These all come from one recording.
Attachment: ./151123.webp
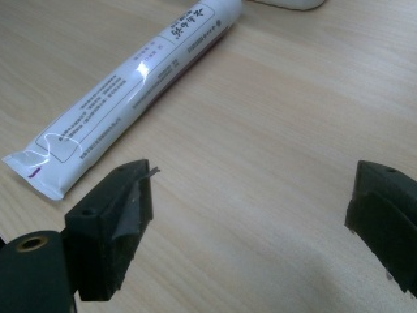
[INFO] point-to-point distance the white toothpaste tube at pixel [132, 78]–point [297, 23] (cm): 14.5
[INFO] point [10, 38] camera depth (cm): 27.6
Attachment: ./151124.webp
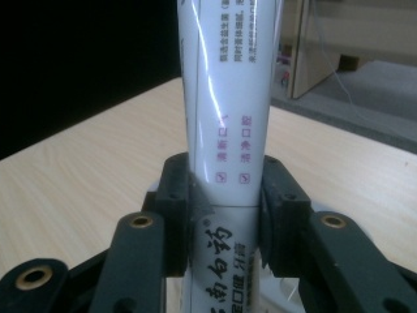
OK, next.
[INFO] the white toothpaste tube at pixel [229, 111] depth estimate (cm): 7.1
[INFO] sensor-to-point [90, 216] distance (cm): 35.1
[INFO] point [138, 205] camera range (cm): 36.1
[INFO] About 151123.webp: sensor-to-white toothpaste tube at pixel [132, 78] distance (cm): 18.2
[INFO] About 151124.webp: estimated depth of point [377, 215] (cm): 32.4
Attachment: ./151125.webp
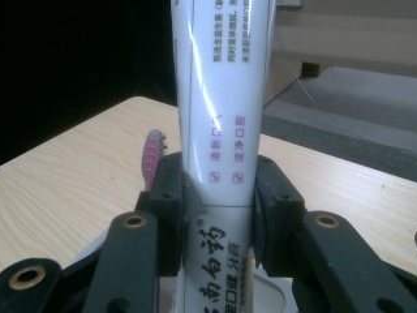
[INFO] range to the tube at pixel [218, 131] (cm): 7.3
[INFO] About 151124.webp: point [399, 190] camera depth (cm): 34.9
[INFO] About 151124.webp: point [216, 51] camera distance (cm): 6.9
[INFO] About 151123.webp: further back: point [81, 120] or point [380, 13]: point [380, 13]
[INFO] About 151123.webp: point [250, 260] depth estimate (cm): 13.2
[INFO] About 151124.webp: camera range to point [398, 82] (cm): 185.0
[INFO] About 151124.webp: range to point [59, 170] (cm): 42.8
